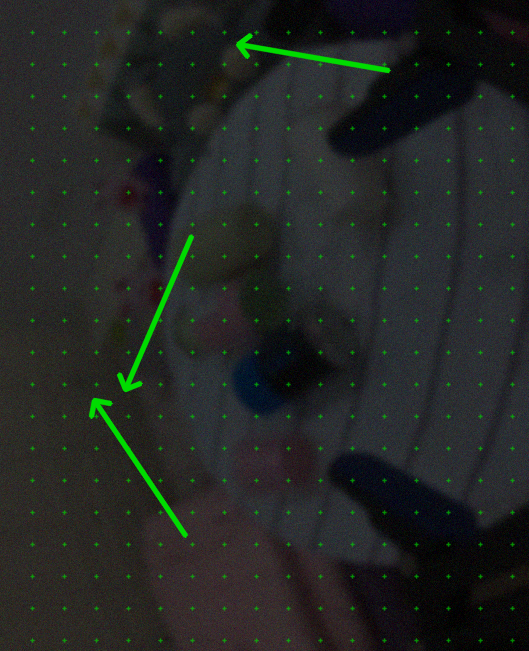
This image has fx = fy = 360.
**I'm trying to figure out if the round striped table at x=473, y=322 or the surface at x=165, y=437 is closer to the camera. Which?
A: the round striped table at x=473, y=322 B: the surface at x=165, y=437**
A

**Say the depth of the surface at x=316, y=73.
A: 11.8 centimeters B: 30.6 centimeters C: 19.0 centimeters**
B

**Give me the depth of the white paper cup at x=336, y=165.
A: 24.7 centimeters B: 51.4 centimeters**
A

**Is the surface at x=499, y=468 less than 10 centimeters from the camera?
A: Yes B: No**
B

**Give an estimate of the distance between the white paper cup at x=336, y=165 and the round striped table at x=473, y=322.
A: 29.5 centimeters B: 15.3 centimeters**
B

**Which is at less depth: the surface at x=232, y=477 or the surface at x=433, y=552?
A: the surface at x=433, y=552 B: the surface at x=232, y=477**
A

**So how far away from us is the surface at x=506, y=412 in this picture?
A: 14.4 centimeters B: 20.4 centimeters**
B

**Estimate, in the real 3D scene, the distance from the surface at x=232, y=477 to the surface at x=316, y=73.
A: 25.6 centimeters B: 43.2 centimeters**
B

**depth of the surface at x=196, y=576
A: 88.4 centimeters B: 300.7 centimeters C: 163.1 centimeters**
A

